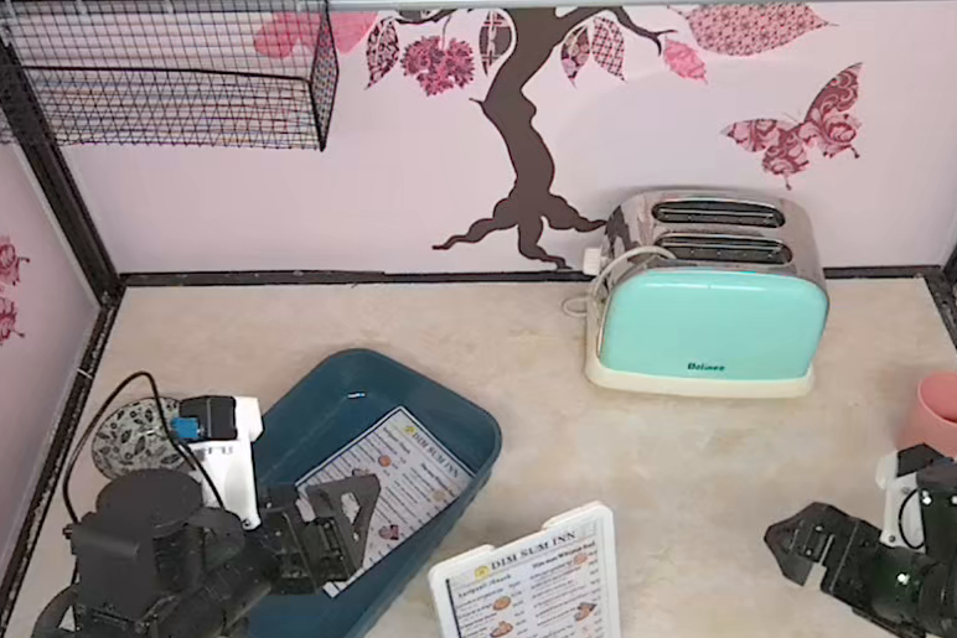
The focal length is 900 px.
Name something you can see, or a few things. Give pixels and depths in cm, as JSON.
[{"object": "clear acrylic menu holder", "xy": [537, 617], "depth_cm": 80.3}, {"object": "old menu sheet", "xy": [529, 620], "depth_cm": 80.3}, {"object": "black wire basket", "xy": [238, 48], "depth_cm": 96.4}, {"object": "mint green toaster", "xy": [702, 290], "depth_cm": 99.4}]
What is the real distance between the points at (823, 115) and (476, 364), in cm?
53.4
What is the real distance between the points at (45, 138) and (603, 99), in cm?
66.3
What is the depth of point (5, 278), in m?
1.039
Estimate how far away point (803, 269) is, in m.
0.999
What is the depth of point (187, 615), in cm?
54.0
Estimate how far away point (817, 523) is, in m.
0.712
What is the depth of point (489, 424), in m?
1.007
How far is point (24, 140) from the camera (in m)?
1.047
